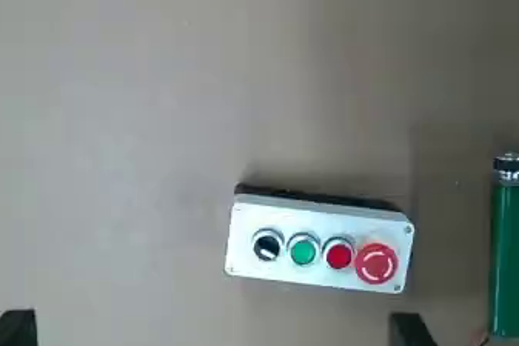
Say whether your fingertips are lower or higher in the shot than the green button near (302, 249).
lower
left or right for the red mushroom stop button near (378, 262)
right
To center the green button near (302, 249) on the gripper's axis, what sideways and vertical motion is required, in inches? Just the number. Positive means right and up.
2.0, -4.3
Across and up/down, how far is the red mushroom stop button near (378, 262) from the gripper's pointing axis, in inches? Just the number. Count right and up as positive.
4.7, -4.7
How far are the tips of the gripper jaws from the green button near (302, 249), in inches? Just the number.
15.8
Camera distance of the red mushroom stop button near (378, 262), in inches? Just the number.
21.2
